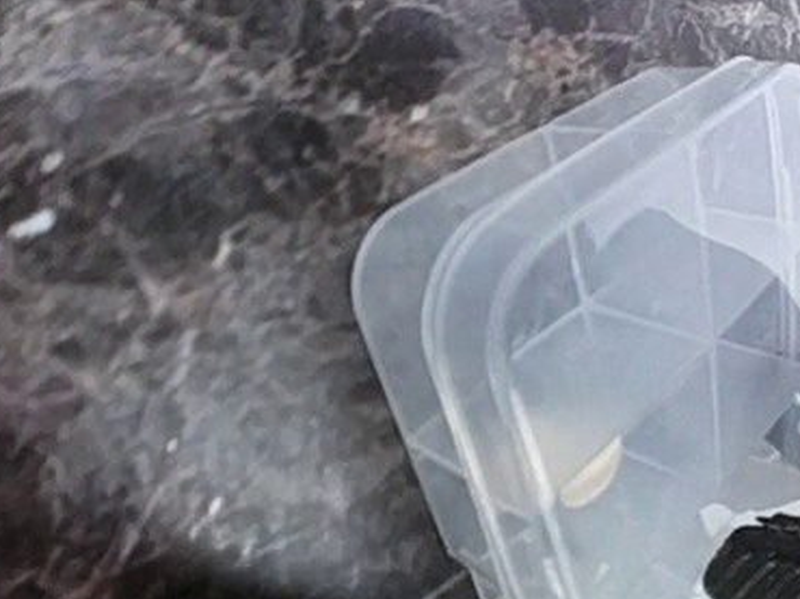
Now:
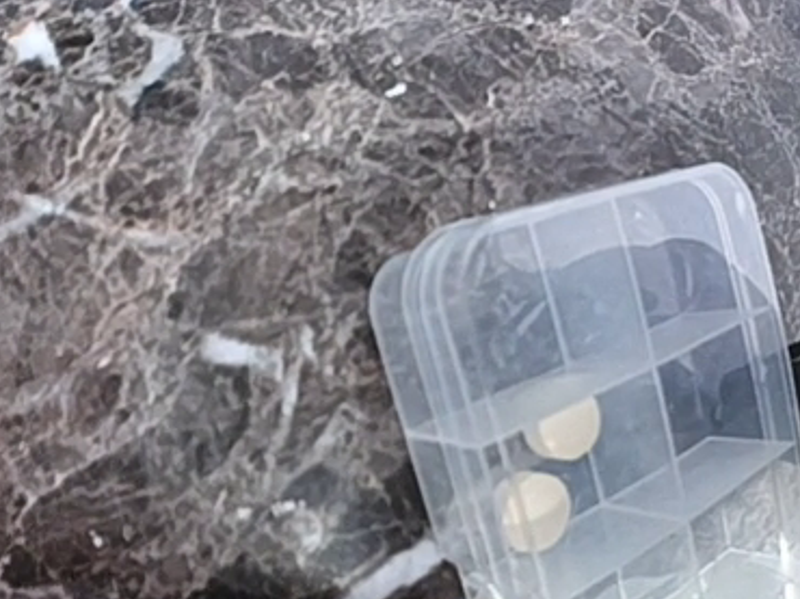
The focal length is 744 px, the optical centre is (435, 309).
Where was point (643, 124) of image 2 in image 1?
hidden
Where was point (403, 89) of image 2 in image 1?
[47, 223]
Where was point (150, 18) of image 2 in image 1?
out of view
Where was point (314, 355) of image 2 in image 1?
out of view
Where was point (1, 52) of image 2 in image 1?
out of view
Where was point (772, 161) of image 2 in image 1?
hidden
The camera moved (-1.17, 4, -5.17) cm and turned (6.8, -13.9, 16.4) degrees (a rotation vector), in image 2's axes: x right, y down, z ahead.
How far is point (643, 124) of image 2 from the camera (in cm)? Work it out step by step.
Same point in image 1: hidden, so can't triangulate
Estimated depth ≈ 13.5 cm
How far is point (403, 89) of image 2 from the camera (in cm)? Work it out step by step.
Same point in image 1: (47, 223)
Lens distortion: too large to triangulate
Estimated depth ≈ 10.9 cm
